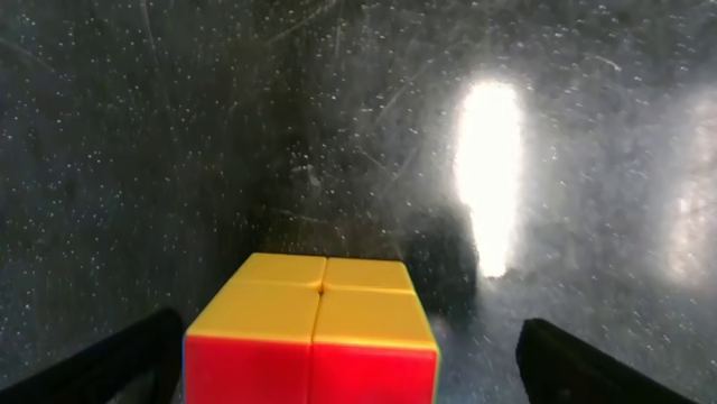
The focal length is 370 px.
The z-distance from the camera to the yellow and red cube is 7.4 centimetres.
